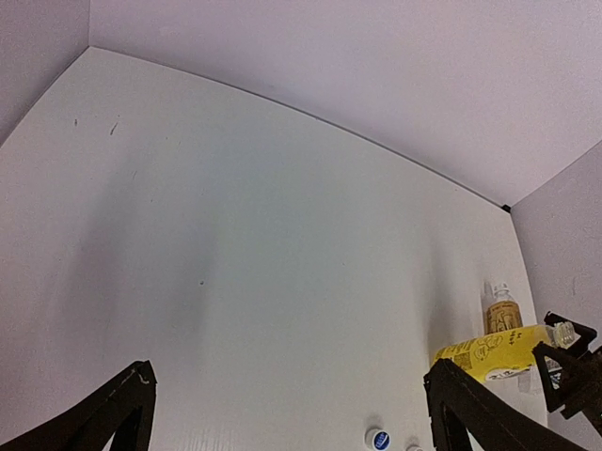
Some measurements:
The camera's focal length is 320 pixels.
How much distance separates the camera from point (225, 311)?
Approx. 35.0 centimeters
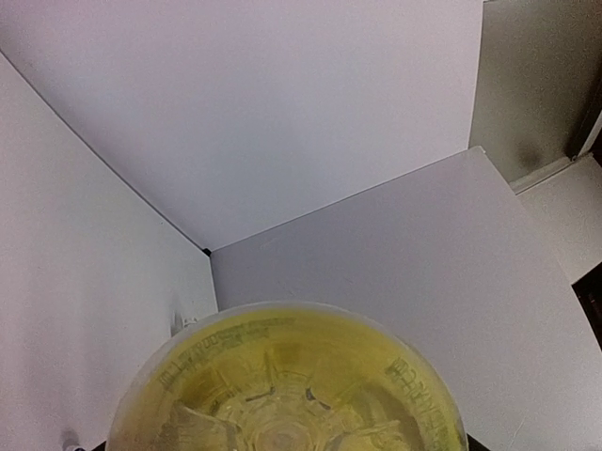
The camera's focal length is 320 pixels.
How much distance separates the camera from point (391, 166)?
Approx. 93.4 centimeters
